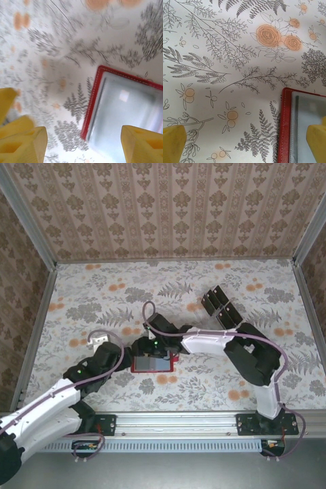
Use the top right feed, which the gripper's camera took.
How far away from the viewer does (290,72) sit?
0.630 ft

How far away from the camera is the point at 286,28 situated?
213 millimetres

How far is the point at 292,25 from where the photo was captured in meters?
0.217

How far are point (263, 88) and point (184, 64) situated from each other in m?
0.105

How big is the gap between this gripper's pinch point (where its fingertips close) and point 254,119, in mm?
73

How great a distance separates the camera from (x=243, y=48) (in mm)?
189

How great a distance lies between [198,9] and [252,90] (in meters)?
0.142

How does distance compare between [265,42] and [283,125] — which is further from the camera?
[265,42]

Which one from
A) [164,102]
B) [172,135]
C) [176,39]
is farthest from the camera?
[176,39]

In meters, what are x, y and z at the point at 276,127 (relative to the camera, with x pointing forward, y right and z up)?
(0.167, 0.040, -0.059)

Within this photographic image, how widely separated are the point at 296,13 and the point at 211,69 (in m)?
0.176

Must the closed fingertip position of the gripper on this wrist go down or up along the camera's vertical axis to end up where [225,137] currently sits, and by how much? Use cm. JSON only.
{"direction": "down", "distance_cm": 3.0}

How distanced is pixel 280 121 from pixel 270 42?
0.376 feet

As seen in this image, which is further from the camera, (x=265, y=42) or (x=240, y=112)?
(x=265, y=42)

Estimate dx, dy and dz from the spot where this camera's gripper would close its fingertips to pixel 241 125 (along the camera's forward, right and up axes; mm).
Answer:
(67, -8, -19)

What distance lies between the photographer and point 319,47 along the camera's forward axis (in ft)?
0.704

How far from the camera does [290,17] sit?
221mm

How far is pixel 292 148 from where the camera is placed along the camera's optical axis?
15.8 cm

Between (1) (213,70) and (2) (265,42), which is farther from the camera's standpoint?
(2) (265,42)

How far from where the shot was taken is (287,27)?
214mm

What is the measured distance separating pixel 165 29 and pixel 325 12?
27.0 centimetres

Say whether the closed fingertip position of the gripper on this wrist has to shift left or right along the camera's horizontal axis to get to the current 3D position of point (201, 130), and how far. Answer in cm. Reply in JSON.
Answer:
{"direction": "left", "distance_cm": 5.4}

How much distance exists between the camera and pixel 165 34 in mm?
174

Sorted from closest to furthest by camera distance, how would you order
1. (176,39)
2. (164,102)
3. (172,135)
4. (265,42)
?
(172,135) < (164,102) < (176,39) < (265,42)

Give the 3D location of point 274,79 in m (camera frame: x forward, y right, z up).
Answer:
(0.184, 0.042, 0.003)

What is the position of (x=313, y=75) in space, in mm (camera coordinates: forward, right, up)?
(197, 105, 9)
